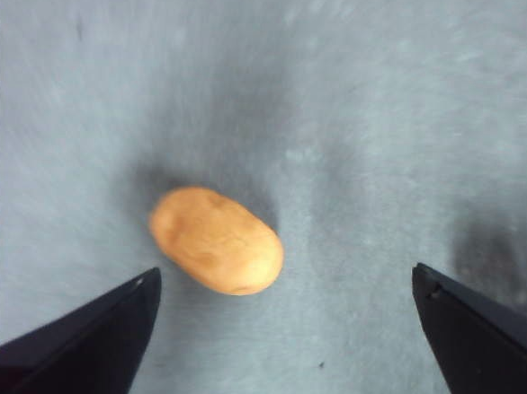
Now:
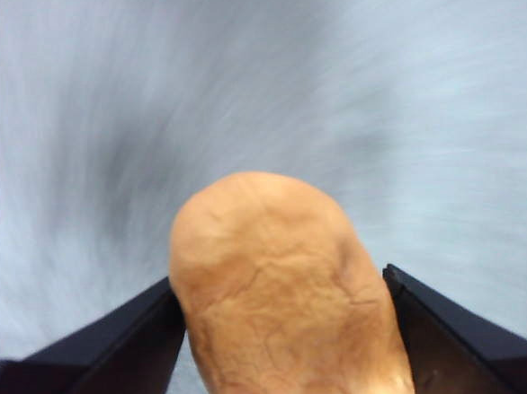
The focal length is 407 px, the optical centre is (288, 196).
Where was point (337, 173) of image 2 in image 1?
[288, 183]
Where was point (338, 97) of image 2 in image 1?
[288, 138]
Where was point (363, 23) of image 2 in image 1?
[304, 97]
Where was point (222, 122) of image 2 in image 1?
[217, 150]
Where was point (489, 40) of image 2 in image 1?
[384, 109]
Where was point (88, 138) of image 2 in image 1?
[138, 155]
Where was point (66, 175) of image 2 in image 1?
[124, 175]
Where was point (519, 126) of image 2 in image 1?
[406, 160]
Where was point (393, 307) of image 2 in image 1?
on the gripper
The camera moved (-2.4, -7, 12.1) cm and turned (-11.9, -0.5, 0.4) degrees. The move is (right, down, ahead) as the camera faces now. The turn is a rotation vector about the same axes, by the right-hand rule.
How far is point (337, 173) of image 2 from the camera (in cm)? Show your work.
Same point in image 1: (288, 183)
Lens distortion: small
Without the rotation = (288, 183) rotated by (11.9, 0.5, -0.4) degrees = (291, 97)
Disparity in y = 97 - 173 = -76 px
Pixels from centre = 97 - 196 = -99 px
Depth = (focal length * move down - pixels from centre * move ahead) / disparity = (407 * (-7) - (-99) * 12.1) / (-76) = (-2849 - (-1197.9)) / (-76) = -1651.1 / (-76) = 21.7 cm
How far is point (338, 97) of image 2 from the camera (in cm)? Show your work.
Same point in image 1: (288, 138)
Lens distortion: small
Without the rotation = (288, 138) rotated by (11.9, 0.5, -0.4) degrees = (291, 48)
Disparity in y = 48 - 97 = -49 px
Pixels from centre = 48 - 196 = -148 px
Depth = (focal length * move down - pixels from centre * move ahead) / disparity = (407 * (-7) - (-148) * 12.1) / (-49) = (-2849 - (-1790.8)) / (-49) = -1058.2 / (-49) = 21.6 cm
